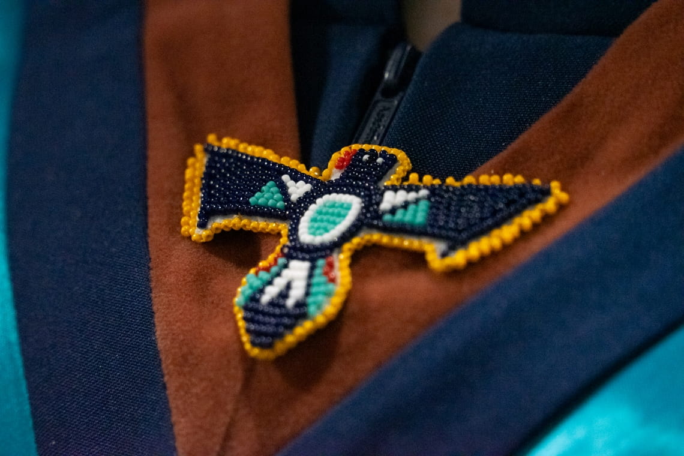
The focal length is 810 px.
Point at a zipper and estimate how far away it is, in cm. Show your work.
Location: (387, 95)
Edges: (365, 143), (411, 45)
Size in pixels = √((411 − 365)² + (143 − 45)²) = 108 px
Physical size ≈ 2.4 cm
Distance from the camera = focal length × physical size ÷ size in pixels = 810 × 2.4 ÷ 108 = 18.0 cm
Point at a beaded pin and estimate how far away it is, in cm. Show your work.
Location: (342, 225)
Edges: (186, 236), (567, 200)
Size in pixels = √((567 − 186)² + (236 − 200)²) = 383 px
Physical size ≈ 6.8 cm
Distance from the camera = focal length × physical size ÷ size in pixels = 810 × 6.8 ÷ 383 = 14.4 cm
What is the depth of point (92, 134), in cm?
18.3
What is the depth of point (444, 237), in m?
0.140
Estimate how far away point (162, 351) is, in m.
0.153
